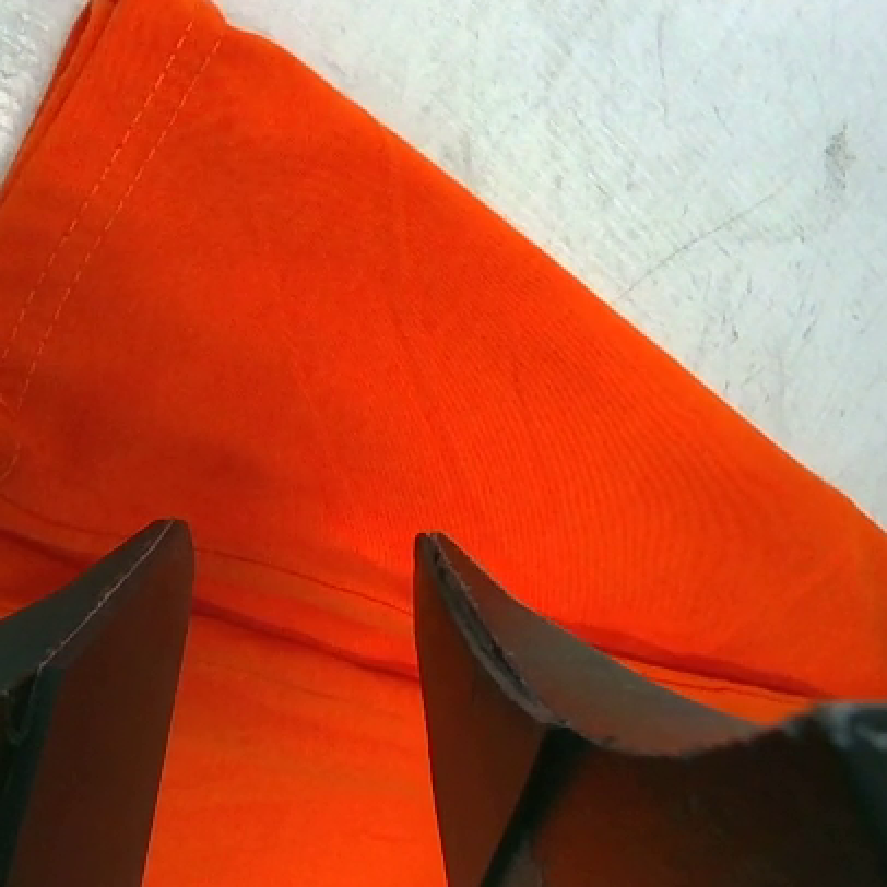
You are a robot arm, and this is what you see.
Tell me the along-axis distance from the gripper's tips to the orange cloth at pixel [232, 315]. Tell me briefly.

Roughly 6 centimeters ahead of the tips.

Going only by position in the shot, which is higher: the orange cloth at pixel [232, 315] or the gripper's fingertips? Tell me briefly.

The orange cloth at pixel [232, 315] is higher in the shot.

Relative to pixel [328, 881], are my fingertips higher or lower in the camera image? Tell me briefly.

The fingertips are higher in the camera image.

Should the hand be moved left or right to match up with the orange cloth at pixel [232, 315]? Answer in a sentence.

Pretty sure it's left.

